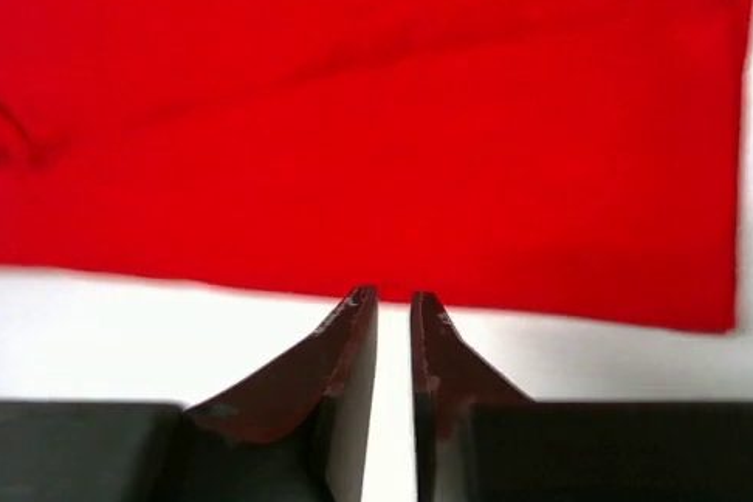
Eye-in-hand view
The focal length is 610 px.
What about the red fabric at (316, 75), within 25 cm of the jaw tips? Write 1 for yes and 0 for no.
1
